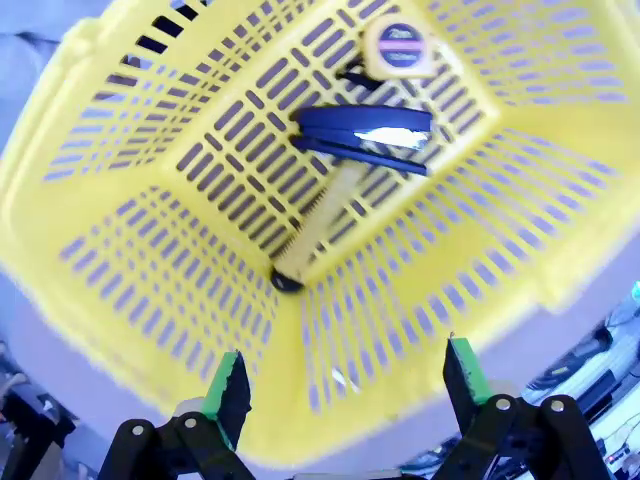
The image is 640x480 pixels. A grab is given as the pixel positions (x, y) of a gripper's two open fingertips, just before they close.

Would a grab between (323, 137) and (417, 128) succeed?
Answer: No

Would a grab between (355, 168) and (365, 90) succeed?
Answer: Yes

